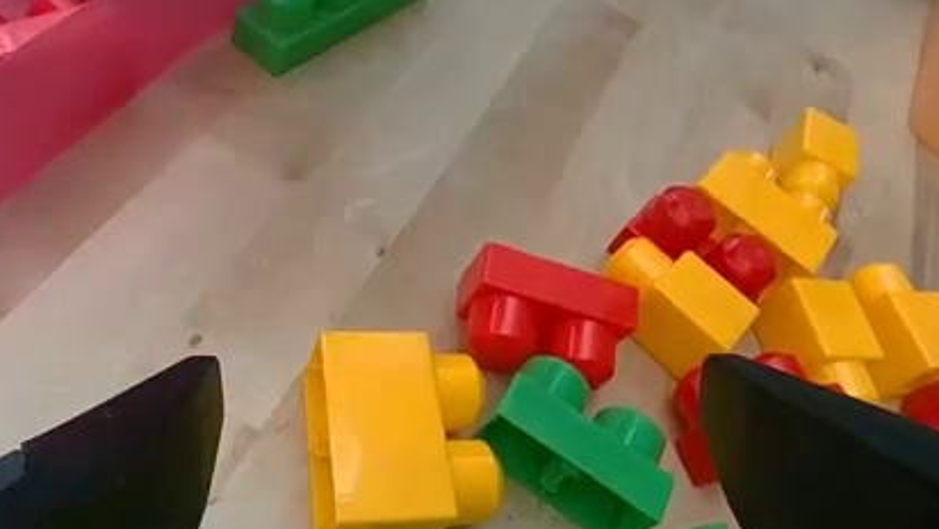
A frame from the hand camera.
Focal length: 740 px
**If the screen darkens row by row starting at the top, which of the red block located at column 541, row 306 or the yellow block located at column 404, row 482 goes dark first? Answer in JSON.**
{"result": "the red block"}

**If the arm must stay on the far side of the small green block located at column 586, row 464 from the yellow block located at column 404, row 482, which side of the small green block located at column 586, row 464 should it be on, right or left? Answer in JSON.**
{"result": "right"}

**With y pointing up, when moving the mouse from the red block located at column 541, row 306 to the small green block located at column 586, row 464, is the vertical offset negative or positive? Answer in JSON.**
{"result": "negative"}

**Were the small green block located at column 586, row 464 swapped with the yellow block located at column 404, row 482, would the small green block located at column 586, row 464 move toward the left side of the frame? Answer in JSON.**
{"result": "yes"}

